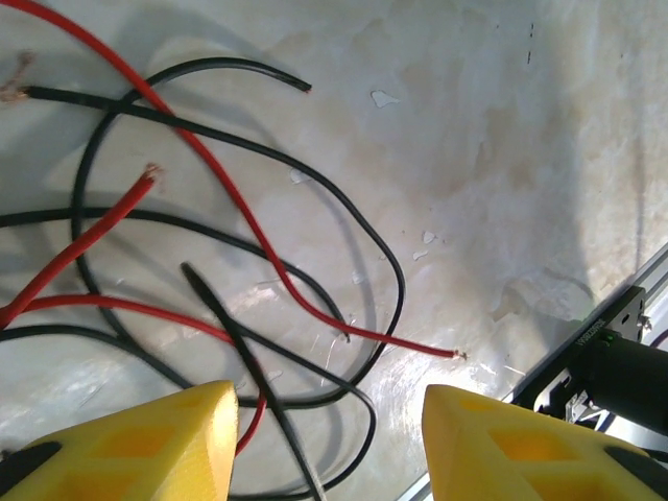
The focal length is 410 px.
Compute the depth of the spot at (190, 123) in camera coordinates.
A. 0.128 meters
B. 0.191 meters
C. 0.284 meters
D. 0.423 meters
A
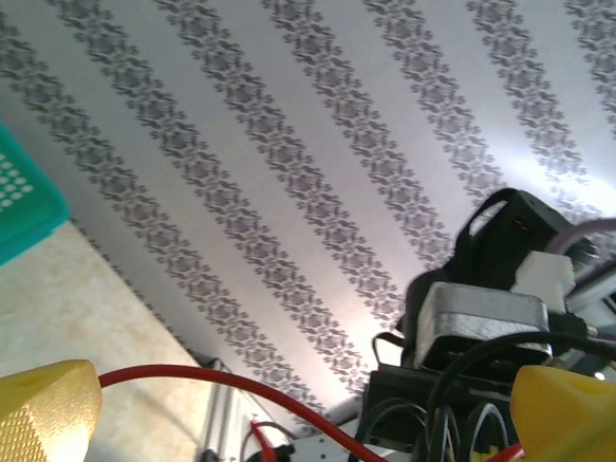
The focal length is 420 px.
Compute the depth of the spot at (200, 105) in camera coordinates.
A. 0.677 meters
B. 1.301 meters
A
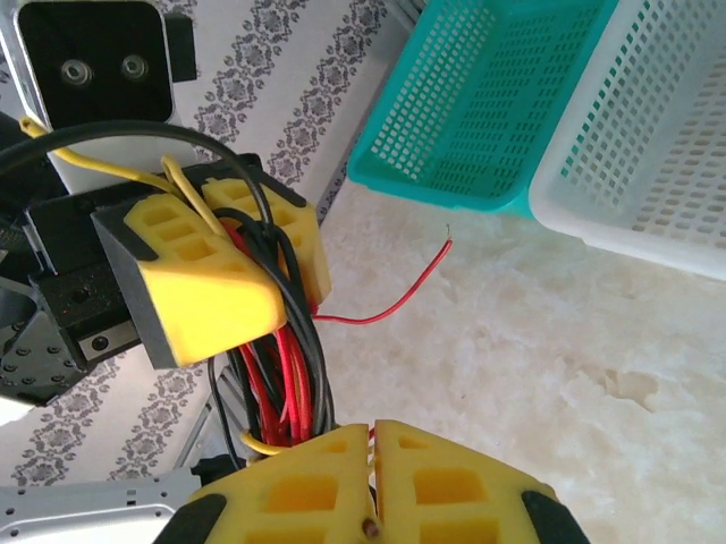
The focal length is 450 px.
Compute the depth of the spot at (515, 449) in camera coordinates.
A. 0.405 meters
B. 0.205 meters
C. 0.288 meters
A
